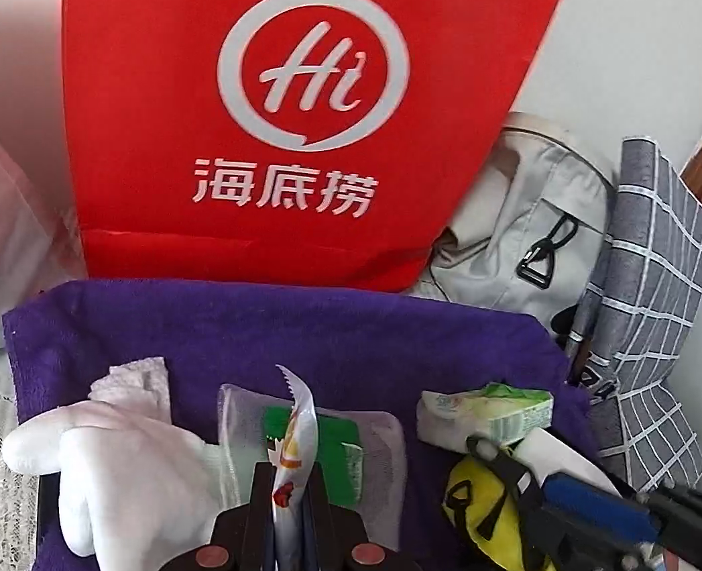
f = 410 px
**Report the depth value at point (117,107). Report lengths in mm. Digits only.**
154

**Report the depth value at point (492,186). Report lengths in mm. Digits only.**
294

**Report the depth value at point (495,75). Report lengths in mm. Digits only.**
190

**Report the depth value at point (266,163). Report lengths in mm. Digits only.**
198

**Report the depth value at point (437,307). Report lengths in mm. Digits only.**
278

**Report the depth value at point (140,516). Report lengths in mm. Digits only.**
98

